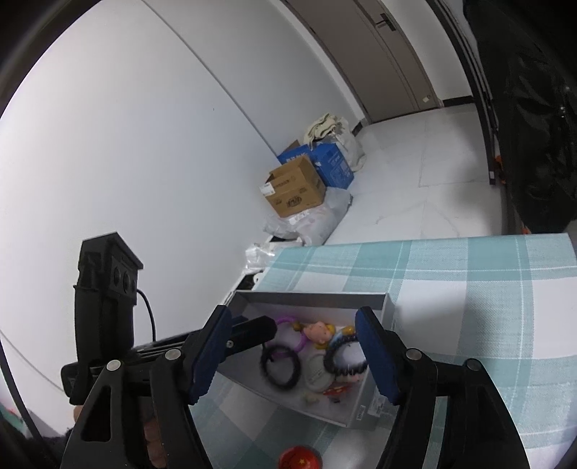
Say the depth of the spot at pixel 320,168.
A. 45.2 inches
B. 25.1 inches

A. 45.2 inches

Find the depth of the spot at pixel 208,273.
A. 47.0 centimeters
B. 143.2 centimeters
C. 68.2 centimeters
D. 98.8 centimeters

D. 98.8 centimeters

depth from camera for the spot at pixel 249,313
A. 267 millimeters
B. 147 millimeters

A. 267 millimeters

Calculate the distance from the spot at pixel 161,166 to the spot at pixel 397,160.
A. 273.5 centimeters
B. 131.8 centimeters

B. 131.8 centimeters

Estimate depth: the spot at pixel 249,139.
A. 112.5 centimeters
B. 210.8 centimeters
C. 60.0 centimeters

A. 112.5 centimeters

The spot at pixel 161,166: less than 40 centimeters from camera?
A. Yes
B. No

B. No

